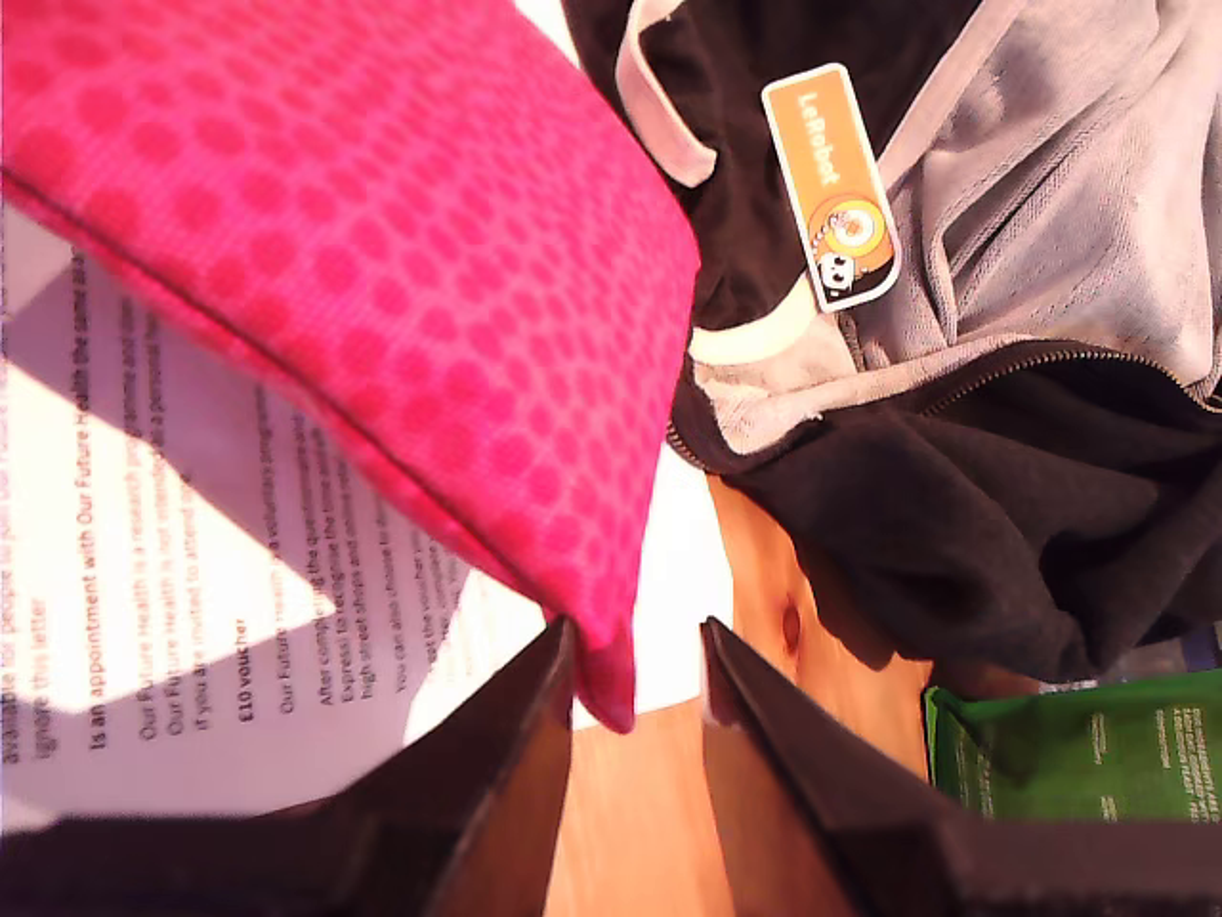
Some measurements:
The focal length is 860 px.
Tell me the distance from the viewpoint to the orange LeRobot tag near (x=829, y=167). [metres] 0.355 metres
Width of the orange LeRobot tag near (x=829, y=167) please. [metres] 0.035 metres
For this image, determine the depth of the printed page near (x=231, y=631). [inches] 6.5 inches
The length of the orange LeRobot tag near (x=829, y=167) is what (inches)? 3.9 inches
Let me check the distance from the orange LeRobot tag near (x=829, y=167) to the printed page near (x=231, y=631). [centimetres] 29.1 centimetres
